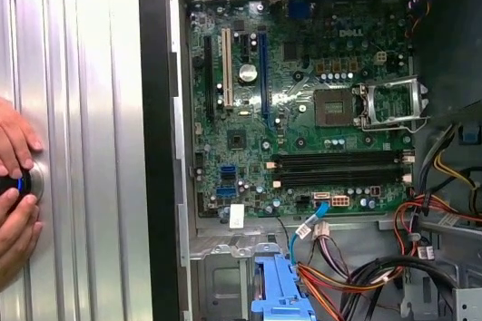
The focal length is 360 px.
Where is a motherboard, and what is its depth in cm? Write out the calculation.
Pixel: (284, 145)
Edges: (299, 2), (304, 214)
Size in pixels = √((304 - 299)² + (214 - 2)²) = 212 px
Real size ≈ 23.2 cm
Distance = focal length · real size / size in pixels = 360 · 23.2 / 212 = 39.4 cm
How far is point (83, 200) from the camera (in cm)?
42.7
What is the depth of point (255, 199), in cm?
40.1
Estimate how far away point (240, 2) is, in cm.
40.3
